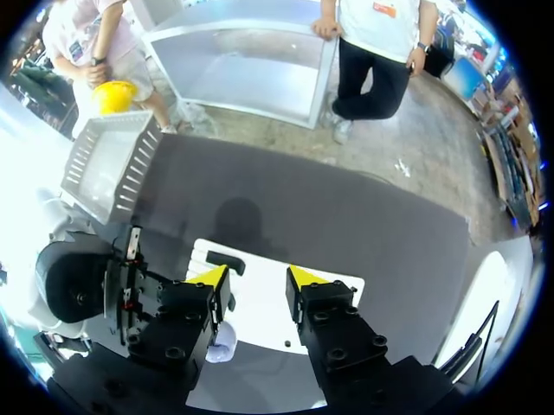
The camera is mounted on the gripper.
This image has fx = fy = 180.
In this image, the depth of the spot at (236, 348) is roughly 24.8 cm.
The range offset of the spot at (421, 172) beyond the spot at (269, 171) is 69.0 cm.
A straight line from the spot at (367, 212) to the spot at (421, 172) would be 126.0 cm long.
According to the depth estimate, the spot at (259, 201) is 30.5 cm from the camera.
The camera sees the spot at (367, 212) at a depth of 29.1 cm.
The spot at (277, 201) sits 30.4 cm from the camera.
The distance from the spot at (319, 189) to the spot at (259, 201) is 10.5 cm.
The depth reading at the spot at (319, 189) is 30.5 cm.
